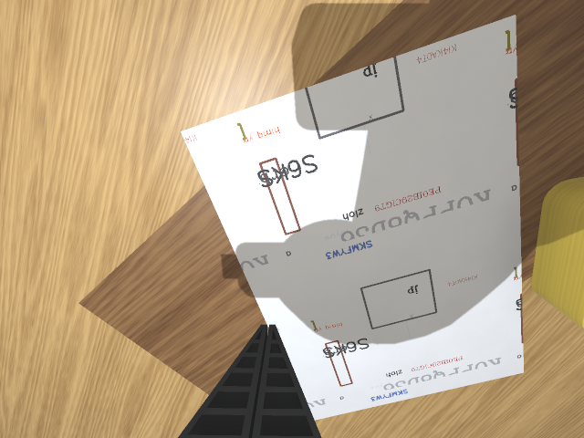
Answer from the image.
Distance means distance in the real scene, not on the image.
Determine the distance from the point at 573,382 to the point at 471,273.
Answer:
18.0 cm
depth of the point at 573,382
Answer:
27.8 cm
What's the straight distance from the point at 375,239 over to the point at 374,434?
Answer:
23.0 cm
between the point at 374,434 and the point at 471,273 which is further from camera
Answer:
the point at 374,434
